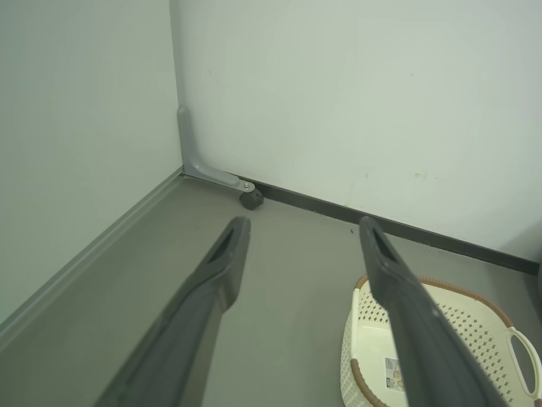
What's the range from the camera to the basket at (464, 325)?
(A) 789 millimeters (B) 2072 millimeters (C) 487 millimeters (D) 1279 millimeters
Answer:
C
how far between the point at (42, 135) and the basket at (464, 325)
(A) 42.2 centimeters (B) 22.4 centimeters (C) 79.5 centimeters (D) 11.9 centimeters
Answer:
C
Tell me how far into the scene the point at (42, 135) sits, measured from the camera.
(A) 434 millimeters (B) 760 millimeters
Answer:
A
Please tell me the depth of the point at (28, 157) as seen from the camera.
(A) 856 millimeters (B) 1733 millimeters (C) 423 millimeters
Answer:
C
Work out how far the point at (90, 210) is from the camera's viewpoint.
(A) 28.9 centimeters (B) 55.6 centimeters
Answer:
B
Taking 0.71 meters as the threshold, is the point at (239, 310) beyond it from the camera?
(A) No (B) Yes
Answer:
A
